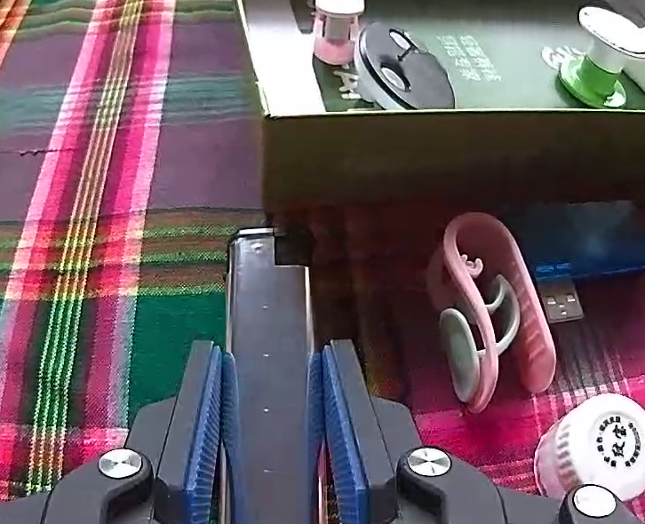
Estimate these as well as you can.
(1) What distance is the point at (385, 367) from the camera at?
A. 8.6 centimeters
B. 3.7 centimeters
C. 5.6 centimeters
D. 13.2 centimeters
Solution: D
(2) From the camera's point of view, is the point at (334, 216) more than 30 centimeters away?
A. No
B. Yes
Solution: A
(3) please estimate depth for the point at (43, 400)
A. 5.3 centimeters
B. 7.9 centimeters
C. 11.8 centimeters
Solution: C
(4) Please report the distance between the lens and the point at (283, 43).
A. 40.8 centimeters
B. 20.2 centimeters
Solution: B
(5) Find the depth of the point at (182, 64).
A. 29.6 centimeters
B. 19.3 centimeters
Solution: B
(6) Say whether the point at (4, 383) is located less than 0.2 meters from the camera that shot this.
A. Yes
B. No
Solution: A
